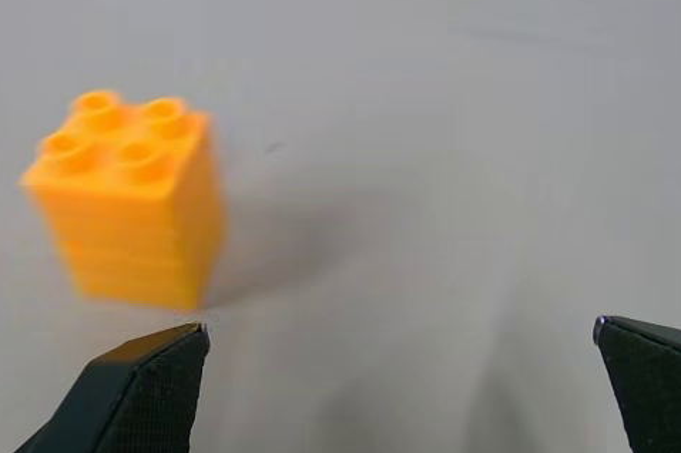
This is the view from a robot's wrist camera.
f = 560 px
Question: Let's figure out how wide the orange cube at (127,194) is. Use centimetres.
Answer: 4.6

